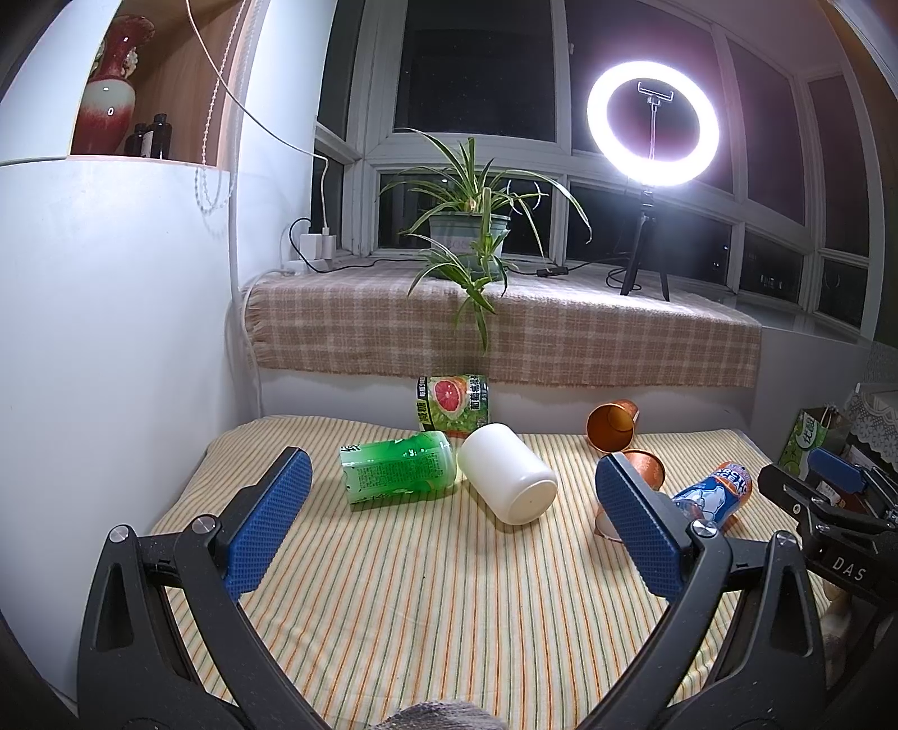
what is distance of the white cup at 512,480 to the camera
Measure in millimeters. 299
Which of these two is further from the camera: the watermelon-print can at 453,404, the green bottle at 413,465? watermelon-print can
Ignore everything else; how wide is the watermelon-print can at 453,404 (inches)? 3.7
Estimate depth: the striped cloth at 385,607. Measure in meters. 0.220
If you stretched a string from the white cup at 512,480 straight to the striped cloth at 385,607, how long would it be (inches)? 6.3
